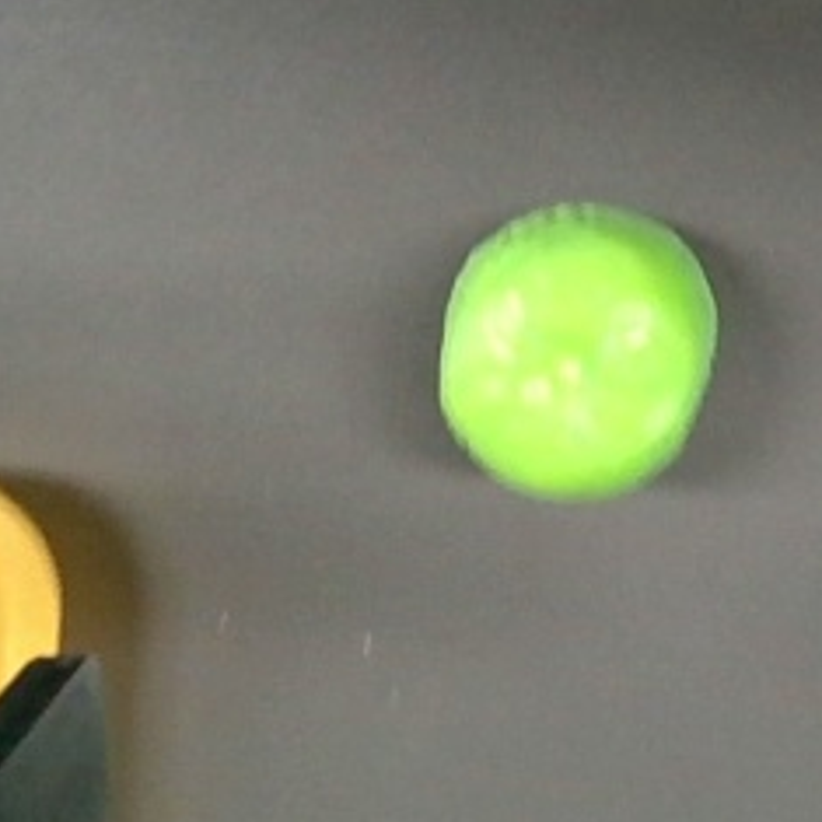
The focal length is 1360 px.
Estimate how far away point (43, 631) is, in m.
0.363
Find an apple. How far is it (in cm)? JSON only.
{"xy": [578, 355], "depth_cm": 30.9}
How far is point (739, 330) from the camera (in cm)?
37.2
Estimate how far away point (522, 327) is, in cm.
31.1
